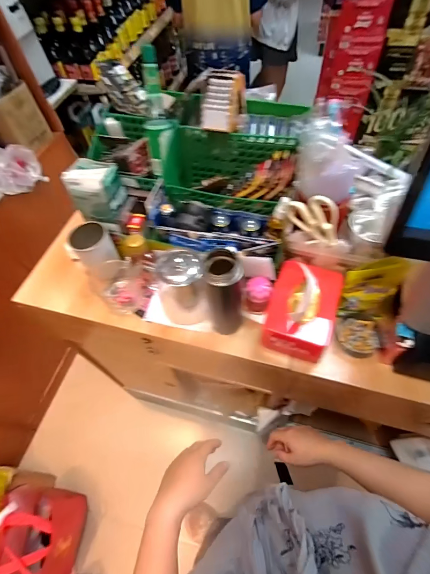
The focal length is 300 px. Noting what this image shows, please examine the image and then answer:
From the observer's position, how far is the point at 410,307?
1.621 feet

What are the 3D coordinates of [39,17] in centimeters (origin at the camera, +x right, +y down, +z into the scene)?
(-65.4, -100.4, 116.9)

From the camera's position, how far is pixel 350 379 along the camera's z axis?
535 mm

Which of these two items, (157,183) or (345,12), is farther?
(345,12)

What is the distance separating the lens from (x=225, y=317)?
54.7cm

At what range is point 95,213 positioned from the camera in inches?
23.74

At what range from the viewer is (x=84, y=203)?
0.587 meters

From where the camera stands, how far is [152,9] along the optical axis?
1525 mm

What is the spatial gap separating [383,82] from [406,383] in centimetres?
156.6

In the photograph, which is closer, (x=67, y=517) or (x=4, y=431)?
(x=67, y=517)

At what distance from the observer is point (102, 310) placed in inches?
25.60

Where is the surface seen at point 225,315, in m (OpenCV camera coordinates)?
(0.021, 0.051, 0.542)

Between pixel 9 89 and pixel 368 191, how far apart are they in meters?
1.156

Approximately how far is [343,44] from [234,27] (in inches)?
20.26

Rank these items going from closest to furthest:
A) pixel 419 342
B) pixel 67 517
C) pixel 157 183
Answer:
pixel 419 342 → pixel 157 183 → pixel 67 517

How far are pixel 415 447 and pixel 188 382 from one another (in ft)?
2.430

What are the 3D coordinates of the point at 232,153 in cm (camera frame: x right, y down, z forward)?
(3.7, -27.0, 61.6)

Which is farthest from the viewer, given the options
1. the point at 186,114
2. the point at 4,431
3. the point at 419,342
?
the point at 4,431

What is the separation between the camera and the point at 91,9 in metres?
1.235

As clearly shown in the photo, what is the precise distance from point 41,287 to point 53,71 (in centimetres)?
104.4

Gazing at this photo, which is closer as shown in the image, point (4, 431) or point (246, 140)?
point (246, 140)

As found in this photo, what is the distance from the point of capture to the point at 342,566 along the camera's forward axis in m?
0.214

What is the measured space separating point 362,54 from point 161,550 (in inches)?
74.78
